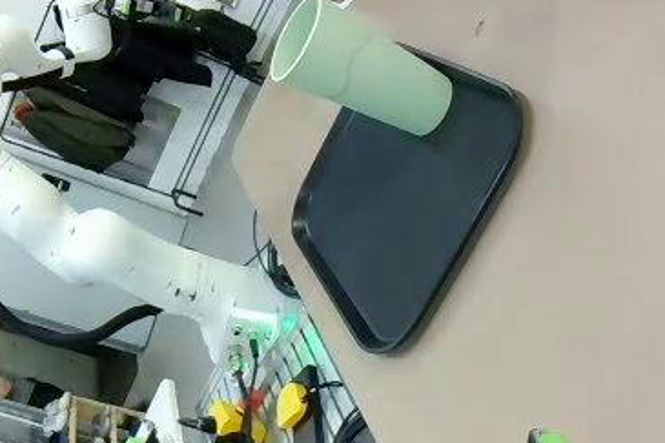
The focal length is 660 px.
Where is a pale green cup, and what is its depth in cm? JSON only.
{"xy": [332, 53], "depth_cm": 54.2}
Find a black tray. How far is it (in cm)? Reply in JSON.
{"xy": [392, 205], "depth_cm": 64.9}
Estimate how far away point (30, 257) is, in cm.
425.8
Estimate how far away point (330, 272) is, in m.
0.71
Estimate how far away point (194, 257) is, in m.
1.07
